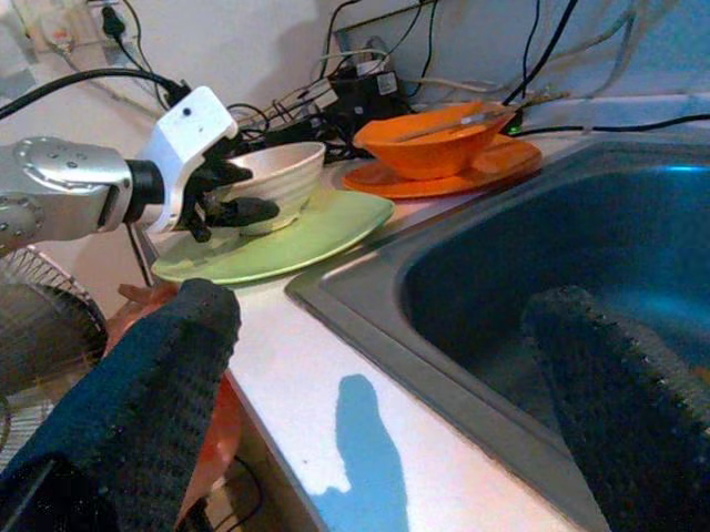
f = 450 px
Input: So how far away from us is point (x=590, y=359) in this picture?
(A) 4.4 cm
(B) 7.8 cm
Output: B
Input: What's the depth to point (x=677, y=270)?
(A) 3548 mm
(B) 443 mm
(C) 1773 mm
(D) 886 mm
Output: B
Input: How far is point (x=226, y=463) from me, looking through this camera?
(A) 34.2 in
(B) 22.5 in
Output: B
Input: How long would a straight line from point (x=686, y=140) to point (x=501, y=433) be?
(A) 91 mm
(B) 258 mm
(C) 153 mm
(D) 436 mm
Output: D
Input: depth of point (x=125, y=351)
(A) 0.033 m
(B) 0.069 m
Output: B
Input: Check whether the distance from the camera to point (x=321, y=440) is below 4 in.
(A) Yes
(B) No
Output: B
